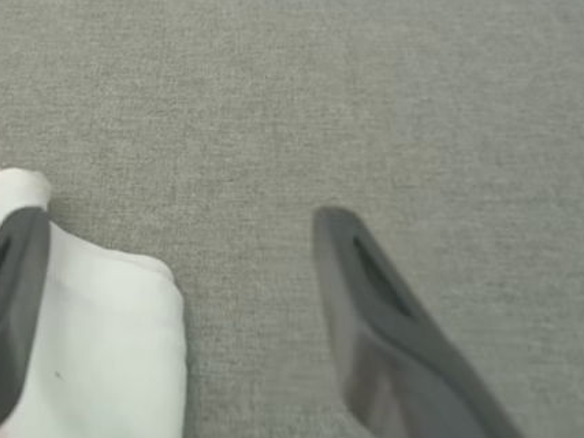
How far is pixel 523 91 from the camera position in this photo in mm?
271

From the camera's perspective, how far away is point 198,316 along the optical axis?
20.1 cm

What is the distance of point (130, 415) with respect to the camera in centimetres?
16.6

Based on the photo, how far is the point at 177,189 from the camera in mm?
230

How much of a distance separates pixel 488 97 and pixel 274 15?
0.099m

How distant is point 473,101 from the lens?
0.265 m

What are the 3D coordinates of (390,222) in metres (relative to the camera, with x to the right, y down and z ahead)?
(0.031, 0.001, 0.227)

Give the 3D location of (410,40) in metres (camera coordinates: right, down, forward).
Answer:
(0.049, -0.075, 0.290)

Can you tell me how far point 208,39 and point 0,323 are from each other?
227mm

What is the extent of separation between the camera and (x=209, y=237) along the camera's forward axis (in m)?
0.219

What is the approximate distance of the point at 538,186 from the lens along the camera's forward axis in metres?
0.240

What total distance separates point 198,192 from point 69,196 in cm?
4.6

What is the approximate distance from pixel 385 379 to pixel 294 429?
0.350ft

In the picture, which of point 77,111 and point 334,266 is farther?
point 77,111

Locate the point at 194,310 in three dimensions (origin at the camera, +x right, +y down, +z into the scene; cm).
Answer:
(-3.0, 2.8, 20.2)

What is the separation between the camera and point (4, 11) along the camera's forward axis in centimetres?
30.2

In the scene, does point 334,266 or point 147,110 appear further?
point 147,110

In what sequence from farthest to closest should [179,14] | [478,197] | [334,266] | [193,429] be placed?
[179,14]
[478,197]
[193,429]
[334,266]

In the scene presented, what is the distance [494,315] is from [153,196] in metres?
0.113

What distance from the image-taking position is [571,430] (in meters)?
0.189

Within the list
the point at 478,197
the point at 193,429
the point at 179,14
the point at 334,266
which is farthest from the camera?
the point at 179,14

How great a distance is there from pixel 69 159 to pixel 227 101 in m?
0.066
